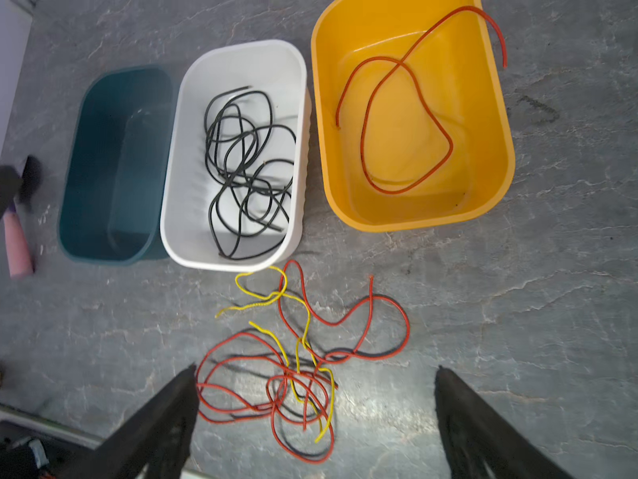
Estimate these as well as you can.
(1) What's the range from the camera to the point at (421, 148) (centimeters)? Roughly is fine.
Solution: 30
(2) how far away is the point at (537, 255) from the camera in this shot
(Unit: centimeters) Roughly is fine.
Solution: 27
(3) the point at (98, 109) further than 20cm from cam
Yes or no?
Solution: Yes.
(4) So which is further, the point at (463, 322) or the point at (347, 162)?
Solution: point at (347, 162)
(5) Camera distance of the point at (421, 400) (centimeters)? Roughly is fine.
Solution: 28
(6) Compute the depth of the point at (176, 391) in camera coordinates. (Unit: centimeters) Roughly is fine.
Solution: 9
